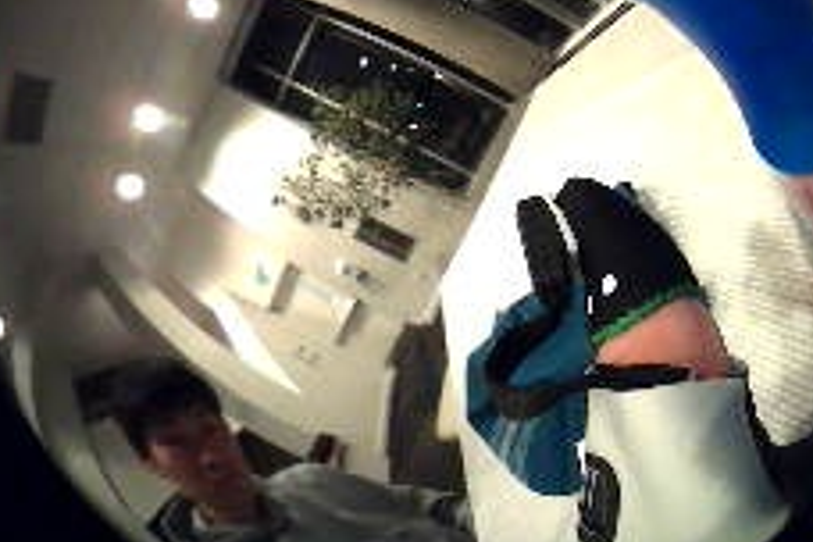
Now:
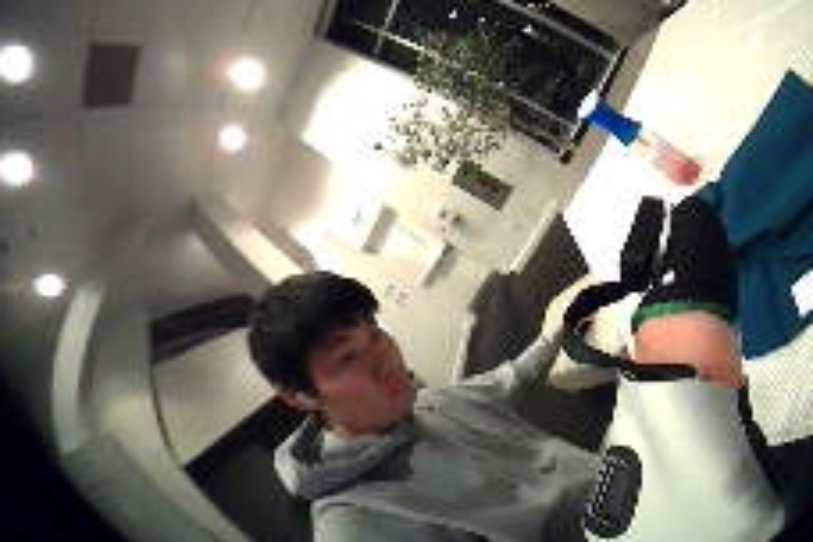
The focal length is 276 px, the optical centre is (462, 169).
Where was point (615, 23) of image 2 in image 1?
[506, 76]
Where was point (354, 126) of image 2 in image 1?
[256, 179]
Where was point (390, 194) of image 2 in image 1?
[293, 250]
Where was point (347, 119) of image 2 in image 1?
[248, 171]
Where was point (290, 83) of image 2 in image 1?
[191, 132]
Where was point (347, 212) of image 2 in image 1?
[250, 270]
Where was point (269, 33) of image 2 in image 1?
[173, 76]
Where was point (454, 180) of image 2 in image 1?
[357, 234]
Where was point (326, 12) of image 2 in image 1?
[231, 57]
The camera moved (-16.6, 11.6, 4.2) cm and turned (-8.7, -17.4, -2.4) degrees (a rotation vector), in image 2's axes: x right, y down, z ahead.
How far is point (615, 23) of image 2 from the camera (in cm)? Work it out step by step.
Match in image 1: (506, 76)
Lens distortion: too large to triangulate
Depth by eye ≈ 205.8 cm
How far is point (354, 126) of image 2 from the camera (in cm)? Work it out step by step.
Match in image 1: (256, 179)
Lens distortion: too large to triangulate
Depth by eye ≈ 346.3 cm
